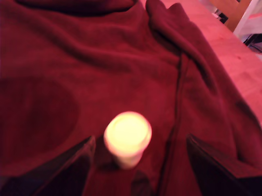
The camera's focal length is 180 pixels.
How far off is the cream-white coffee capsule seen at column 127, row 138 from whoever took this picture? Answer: About 14.1 cm
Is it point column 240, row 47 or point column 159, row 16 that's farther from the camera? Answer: Point column 240, row 47
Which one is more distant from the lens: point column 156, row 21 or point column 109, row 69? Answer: Point column 156, row 21
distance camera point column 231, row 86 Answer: About 28.5 cm
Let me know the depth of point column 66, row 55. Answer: About 22.6 cm
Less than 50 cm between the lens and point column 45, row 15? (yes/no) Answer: Yes
